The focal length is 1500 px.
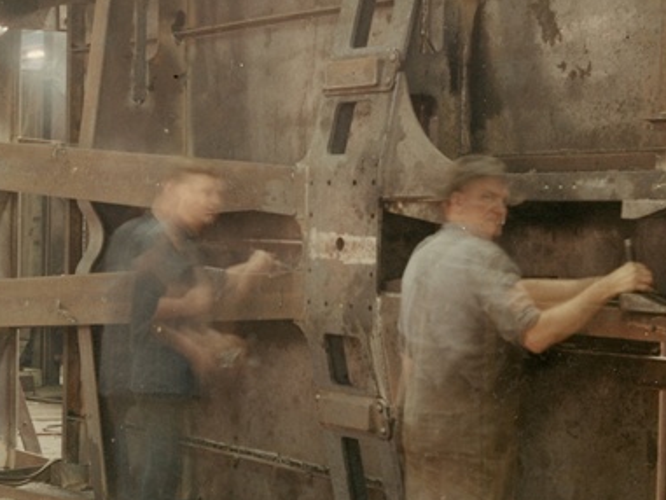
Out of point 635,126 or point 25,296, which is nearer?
point 635,126

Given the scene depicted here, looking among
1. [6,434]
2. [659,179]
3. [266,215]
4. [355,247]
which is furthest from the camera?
[6,434]

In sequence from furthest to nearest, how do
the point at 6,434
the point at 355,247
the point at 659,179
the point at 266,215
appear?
the point at 6,434, the point at 266,215, the point at 355,247, the point at 659,179

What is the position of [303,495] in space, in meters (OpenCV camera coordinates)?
(-0.13, 1.03, 6.30)

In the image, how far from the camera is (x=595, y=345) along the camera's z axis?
5.15m

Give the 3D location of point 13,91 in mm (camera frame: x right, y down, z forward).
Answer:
(-1750, -867, 8124)

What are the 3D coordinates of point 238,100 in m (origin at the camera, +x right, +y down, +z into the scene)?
(-0.42, -0.66, 6.63)

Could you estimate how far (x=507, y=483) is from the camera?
476 centimetres

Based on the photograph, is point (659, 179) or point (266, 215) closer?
point (659, 179)

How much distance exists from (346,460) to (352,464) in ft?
0.11

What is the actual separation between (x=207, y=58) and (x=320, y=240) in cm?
159

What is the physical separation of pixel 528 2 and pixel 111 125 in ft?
7.52

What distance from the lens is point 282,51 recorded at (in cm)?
639

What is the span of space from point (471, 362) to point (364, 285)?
816 mm

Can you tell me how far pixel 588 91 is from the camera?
5.11m

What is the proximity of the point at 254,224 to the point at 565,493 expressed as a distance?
1.90 metres

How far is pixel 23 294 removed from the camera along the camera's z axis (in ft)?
23.1

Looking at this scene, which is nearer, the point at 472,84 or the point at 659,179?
the point at 659,179

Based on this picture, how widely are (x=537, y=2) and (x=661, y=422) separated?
1499 millimetres

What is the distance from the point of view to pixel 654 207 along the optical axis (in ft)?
14.9

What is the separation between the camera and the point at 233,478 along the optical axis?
6690mm

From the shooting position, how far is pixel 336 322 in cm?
548

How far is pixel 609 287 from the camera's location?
4.40 m
